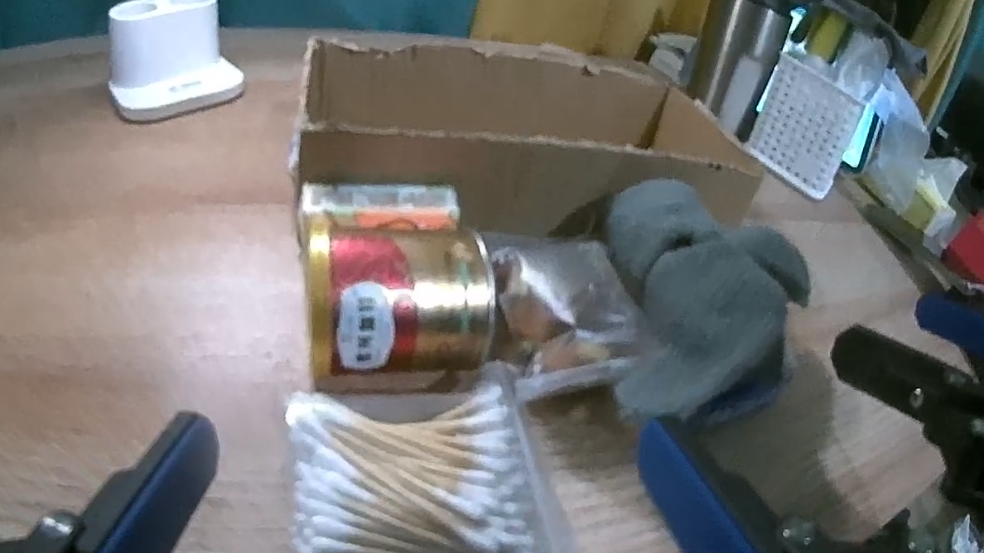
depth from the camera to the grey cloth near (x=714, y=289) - 16.1 centimeters.
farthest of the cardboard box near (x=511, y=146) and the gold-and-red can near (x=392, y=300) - The cardboard box.
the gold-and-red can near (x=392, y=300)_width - 6.2 centimeters.
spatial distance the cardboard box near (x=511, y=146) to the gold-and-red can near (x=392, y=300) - 9.6 centimeters.
